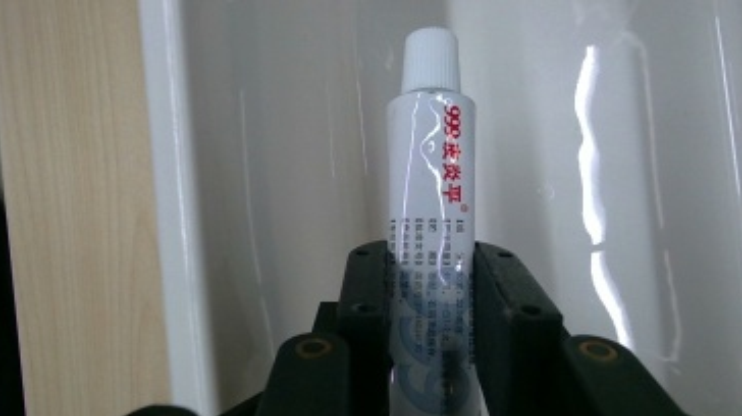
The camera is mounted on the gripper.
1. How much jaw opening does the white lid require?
Approximately 1.3 cm
